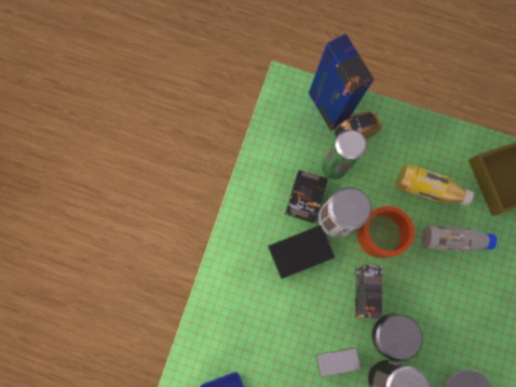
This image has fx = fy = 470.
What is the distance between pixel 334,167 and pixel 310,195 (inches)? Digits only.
2.8

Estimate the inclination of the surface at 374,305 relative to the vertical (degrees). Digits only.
90

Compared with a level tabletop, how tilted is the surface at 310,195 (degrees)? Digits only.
0

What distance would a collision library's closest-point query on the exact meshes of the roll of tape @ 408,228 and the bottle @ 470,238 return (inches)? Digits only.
1.3

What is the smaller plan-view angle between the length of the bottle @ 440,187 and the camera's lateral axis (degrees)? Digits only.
19

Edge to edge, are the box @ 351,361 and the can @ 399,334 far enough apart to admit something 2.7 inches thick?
no

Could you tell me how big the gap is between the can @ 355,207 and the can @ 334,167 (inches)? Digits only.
1.7

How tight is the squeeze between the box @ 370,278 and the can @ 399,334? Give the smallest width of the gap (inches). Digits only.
0.3

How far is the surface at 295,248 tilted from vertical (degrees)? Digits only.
90

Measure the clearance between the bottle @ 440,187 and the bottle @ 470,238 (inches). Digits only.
1.7

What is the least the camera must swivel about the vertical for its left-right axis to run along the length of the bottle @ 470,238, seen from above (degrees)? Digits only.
3

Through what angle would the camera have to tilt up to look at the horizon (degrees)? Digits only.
75

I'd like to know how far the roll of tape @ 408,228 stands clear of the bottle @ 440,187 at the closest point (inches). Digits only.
1.8

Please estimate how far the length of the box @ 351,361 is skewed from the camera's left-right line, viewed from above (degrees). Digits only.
12

